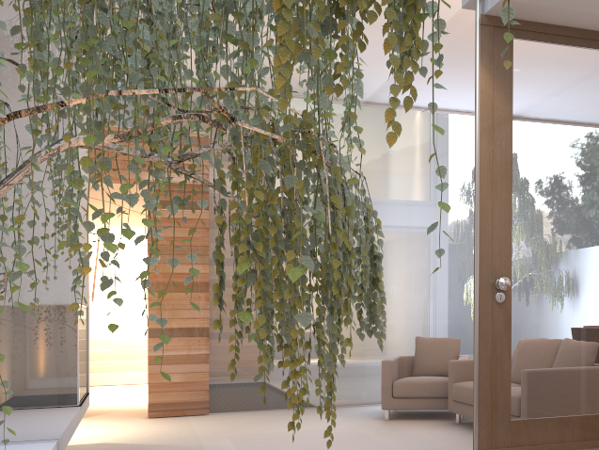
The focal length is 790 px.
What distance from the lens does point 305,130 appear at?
1.67 meters

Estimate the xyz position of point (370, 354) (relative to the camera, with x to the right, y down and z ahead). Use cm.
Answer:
(37, 68, 414)

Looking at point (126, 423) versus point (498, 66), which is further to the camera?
point (498, 66)

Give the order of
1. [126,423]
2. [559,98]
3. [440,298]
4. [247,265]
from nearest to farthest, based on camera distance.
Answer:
[247,265]
[126,423]
[440,298]
[559,98]

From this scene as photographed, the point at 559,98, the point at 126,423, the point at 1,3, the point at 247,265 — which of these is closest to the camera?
the point at 1,3

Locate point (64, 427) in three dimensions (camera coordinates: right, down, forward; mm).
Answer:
(-1055, 941, 3838)

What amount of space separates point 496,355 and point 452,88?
1497mm

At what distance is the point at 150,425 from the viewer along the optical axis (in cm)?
390

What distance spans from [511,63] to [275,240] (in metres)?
0.57

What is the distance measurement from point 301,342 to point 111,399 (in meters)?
2.17

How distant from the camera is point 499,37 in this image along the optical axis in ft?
14.7

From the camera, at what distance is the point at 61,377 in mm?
3859

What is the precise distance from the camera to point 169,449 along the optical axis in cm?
391

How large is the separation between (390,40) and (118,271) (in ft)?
9.41

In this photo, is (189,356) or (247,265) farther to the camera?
(189,356)

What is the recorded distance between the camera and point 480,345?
4248 millimetres

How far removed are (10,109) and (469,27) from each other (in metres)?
2.58

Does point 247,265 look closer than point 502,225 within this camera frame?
Yes

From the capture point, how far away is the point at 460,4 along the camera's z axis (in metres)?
4.45

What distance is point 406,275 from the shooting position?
422cm

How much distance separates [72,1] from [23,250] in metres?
0.97

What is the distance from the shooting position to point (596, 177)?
4513mm

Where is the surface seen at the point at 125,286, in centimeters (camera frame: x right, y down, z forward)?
(-80, 30, 396)
